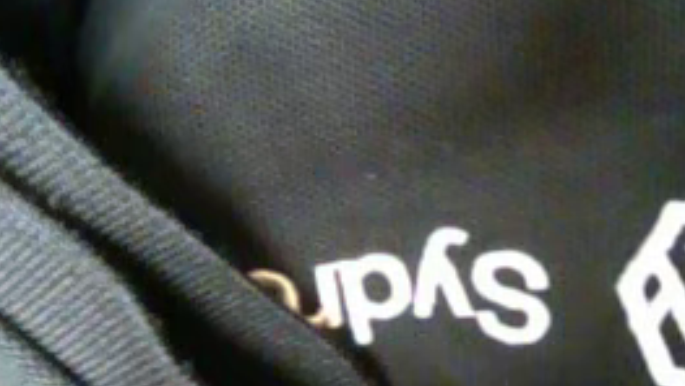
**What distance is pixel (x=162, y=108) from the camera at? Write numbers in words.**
Ten centimetres.

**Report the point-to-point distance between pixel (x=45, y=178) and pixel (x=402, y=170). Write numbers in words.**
Four centimetres.

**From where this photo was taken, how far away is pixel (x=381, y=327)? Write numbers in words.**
Ten centimetres.

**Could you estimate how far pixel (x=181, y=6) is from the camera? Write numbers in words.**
Ten centimetres.

